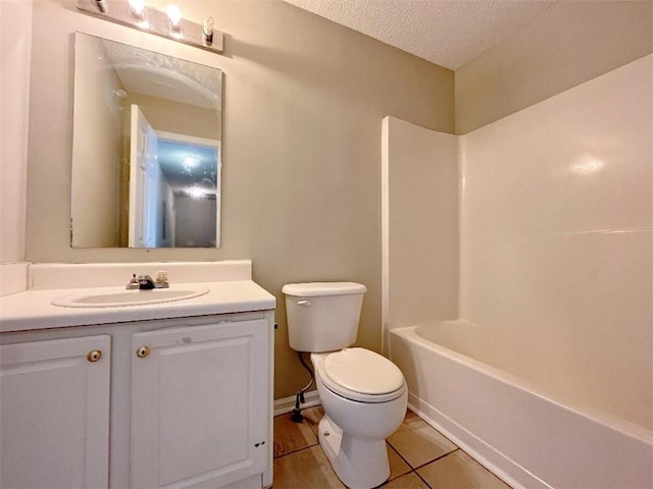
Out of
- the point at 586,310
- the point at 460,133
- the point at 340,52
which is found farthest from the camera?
the point at 460,133

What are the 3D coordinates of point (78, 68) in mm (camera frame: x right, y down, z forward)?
(-1061, -751, 1145)

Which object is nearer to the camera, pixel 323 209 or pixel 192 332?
pixel 192 332

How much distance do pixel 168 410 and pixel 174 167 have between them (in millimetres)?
1055

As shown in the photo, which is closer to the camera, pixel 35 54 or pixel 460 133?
pixel 35 54

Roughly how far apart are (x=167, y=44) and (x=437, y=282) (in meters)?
2.14

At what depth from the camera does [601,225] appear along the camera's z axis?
4.43 ft

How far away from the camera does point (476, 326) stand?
6.27 ft

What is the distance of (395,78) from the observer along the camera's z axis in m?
1.91

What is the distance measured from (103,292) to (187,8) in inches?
55.2

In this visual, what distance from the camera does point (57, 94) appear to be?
1.12 metres

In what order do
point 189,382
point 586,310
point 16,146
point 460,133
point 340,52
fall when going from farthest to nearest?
point 460,133 → point 340,52 → point 586,310 → point 16,146 → point 189,382

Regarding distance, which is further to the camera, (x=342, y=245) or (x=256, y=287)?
(x=342, y=245)

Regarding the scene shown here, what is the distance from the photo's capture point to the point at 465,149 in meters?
2.07

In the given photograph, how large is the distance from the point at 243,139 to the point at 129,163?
0.54 meters

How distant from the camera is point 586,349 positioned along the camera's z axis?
1.39m

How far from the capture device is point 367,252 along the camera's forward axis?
1791 mm

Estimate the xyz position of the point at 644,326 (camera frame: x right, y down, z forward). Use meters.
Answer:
(1.44, 0.37, 1.22)

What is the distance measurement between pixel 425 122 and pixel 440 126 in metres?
0.16

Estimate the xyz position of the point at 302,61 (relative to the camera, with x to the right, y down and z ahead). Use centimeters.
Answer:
(-14, -110, 160)

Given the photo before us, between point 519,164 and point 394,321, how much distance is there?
129 centimetres

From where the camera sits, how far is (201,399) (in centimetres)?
88

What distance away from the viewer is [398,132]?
6.06 ft
